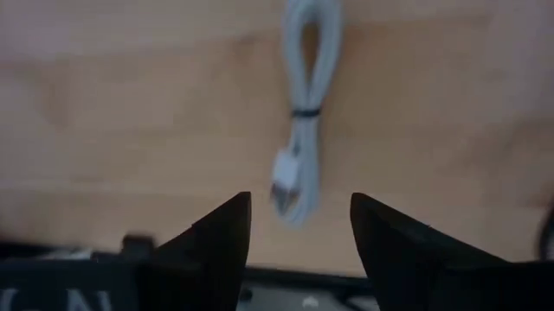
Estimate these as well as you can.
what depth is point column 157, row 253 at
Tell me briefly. Depth: 2.4 inches.
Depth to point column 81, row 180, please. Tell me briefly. Depth: 8.3 inches.
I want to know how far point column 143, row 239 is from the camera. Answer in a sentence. That's 8.8 inches.
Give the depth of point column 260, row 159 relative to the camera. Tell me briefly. Around 6.6 inches.
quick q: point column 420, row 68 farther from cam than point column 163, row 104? no
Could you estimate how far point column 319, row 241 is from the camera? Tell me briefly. Maybe 7.2 inches.
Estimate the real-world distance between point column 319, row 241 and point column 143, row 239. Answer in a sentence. That's roughly 5.6 inches.
